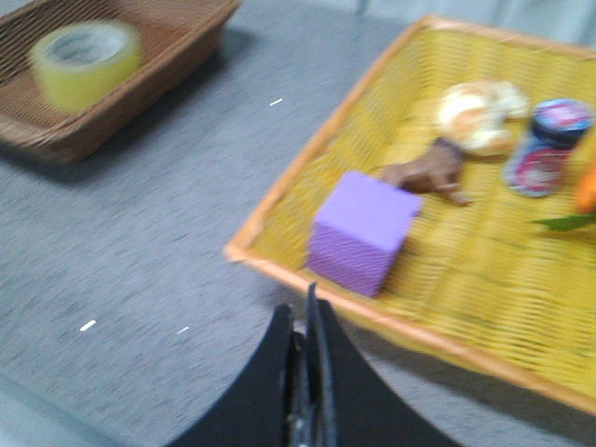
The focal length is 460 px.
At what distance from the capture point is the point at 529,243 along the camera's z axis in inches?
15.62

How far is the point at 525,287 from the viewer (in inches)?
14.39

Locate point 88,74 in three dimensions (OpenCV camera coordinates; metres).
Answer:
(-0.217, -0.144, 0.484)

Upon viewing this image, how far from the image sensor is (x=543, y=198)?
16.99 inches

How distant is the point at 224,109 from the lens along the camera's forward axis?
54.7cm

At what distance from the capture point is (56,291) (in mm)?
376

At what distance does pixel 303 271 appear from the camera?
36.3 cm

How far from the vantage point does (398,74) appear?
1.623 feet

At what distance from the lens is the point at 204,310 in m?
0.36

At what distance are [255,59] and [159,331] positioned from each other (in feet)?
1.34

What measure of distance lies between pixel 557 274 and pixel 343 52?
1.323ft

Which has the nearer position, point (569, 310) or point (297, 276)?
point (297, 276)

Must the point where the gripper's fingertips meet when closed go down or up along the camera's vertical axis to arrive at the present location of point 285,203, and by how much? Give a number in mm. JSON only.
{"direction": "up", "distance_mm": 39}

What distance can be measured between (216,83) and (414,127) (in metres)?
0.26

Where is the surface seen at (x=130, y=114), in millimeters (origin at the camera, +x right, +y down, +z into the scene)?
(-176, -106, 494)

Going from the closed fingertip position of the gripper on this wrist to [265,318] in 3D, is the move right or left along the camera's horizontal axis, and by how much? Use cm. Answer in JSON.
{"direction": "left", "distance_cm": 2.6}

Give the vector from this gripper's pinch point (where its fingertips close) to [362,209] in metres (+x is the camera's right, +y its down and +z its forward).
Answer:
(0.046, -0.035, 0.216)

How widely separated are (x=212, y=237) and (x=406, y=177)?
0.602 ft

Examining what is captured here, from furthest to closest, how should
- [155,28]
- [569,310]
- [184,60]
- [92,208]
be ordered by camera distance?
[155,28], [184,60], [92,208], [569,310]

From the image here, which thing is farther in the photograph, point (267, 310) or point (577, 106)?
point (577, 106)

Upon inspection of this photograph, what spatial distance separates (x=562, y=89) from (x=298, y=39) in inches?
13.70

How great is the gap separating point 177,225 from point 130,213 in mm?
49

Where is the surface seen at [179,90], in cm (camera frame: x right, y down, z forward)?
(-14.4, -15.2, 57.4)

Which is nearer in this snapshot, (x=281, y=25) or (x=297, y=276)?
(x=297, y=276)

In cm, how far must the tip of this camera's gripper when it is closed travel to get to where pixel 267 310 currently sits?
25.1

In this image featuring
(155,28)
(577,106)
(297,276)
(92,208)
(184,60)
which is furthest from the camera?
(155,28)

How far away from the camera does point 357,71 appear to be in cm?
60.4
